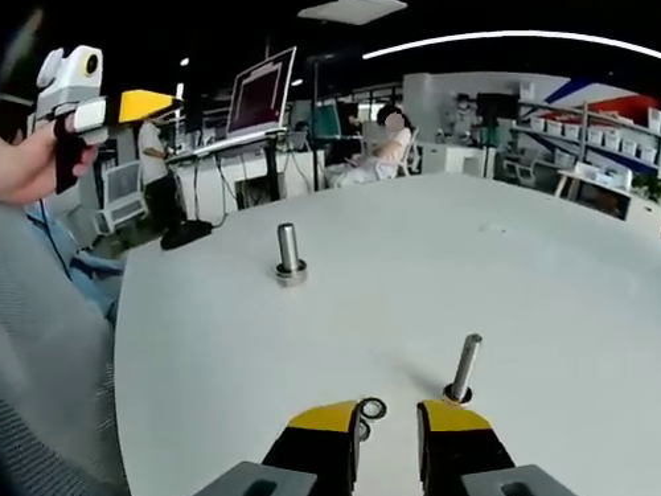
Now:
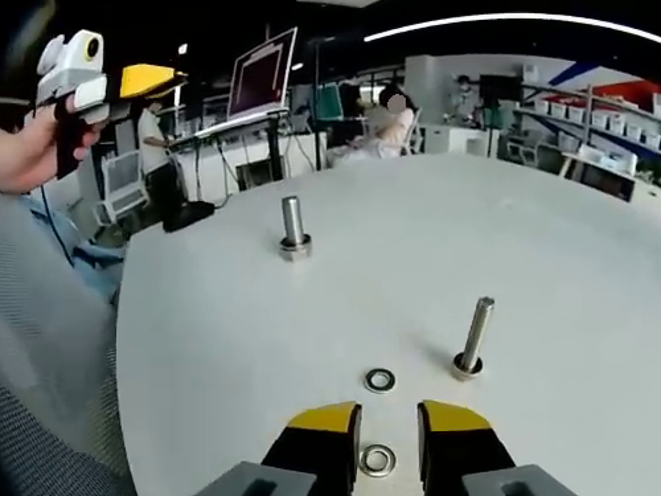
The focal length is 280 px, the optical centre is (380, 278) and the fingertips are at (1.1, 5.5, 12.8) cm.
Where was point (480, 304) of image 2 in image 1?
[468, 342]
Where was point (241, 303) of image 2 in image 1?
[237, 329]
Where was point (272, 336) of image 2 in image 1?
[267, 363]
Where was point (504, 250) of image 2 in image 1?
[496, 278]
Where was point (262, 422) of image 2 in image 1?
[256, 443]
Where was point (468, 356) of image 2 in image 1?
[457, 388]
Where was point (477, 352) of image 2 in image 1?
[467, 384]
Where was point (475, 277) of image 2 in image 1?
[466, 306]
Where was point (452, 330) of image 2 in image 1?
[442, 360]
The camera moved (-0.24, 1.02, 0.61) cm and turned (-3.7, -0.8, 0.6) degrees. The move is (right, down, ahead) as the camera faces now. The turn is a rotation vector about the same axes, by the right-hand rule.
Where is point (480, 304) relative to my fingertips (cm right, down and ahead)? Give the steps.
Same point in image 1: (468, 342)
Lens distortion: small
Without the rotation = (468, 342) rotated by (3.7, 0.8, -0.6) degrees = (472, 323)
Shift in y = 323 - 304 = 19 px
Pixels from centre = 323 - 278 = 45 px
Depth = (focal length × move down - pixels from centre × move ahead) / shift = (280 × 1.02 - 45 × 0.61) / 19 = (285.6 - 27.45) / 19 = 258.15 / 19 = 13.6 cm
Right of the camera ≈ 5.1 cm
Down from the camera ≈ 1.3 cm
Offset = (right, down, depth) - fingertips = (5.1, 1.3, 13.6) - (1.1, 5.5, 12.8) = (4.0, -4.2, 0.8) cm
Between the fingers? no
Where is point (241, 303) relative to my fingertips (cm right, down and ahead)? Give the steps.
Same point in image 1: (237, 329)
Lens distortion: too large to triangulate
Depth by eye ≈ 22.5 cm
Right of the camera ≈ -12.3 cm
Down from the camera ≈ 2.2 cm
Offset = (right, down, depth) - fingertips = (-12.3, 2.2, 22.5) - (1.1, 5.5, 12.8) = (-13.4, -3.3, 9.7) cm
Between the fingers? no
